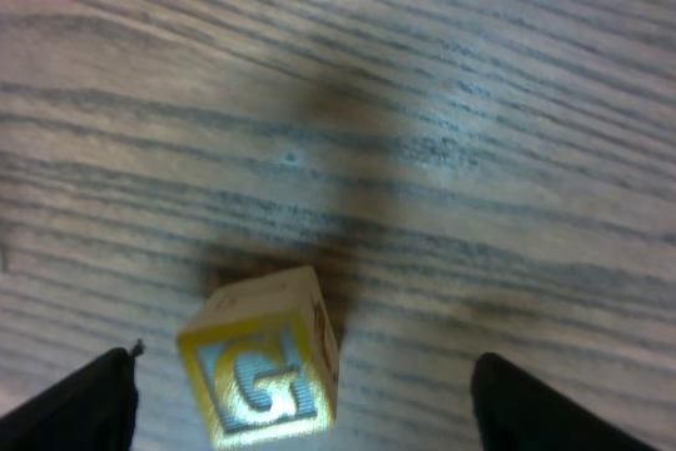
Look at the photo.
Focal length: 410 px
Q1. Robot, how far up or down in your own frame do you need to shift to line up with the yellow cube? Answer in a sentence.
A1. To bring the jaws onto the yellow cube vertically in the wrist view, the gripper should travel 1.1 cm up.

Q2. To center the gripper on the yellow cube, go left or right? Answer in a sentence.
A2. In the photo, the yellow cube is found to the left of the gripper.

